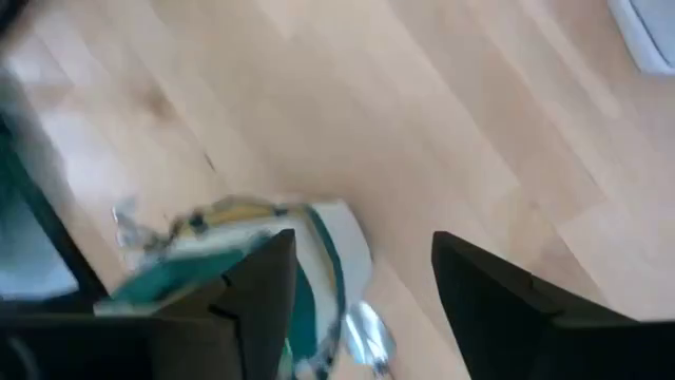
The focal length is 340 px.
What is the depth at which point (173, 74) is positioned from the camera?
36.8 cm

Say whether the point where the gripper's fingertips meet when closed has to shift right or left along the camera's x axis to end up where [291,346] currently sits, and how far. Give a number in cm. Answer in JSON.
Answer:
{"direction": "left", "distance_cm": 3.8}

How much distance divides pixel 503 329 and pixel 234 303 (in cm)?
5.4

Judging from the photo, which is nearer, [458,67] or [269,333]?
[269,333]

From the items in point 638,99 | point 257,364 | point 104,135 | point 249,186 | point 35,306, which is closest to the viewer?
point 257,364

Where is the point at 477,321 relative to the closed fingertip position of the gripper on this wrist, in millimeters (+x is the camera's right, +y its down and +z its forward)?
(22, 13, -30)

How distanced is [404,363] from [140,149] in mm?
371

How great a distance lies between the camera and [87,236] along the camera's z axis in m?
0.43

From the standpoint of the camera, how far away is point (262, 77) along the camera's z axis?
1.129ft

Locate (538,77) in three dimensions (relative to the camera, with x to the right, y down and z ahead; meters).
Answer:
(0.169, -0.091, 0.284)

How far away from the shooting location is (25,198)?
1.465 ft

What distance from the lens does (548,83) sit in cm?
28.3

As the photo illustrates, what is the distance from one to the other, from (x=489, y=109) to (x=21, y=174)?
56.6 cm

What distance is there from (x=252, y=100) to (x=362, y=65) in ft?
0.38

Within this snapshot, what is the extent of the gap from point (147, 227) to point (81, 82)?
18.6 centimetres

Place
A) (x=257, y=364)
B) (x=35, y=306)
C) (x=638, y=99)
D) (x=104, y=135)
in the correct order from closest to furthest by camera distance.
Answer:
(x=257, y=364)
(x=638, y=99)
(x=104, y=135)
(x=35, y=306)

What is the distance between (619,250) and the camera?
0.29m

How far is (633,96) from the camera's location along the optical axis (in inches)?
10.62

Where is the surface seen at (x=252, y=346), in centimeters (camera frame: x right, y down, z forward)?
(-1.6, 3.1, 6.6)

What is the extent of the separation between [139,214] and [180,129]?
0.389 feet

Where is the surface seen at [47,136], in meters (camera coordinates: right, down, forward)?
(-0.360, -0.063, 0.425)

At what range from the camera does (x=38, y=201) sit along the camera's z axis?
0.44 m

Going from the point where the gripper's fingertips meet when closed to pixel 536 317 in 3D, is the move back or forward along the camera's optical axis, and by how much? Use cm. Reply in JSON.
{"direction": "back", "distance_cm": 4.9}

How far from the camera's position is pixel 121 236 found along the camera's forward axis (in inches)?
16.40

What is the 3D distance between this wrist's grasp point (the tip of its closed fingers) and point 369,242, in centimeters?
23.4

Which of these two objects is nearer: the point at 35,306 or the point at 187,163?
the point at 187,163

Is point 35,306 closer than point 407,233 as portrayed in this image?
No
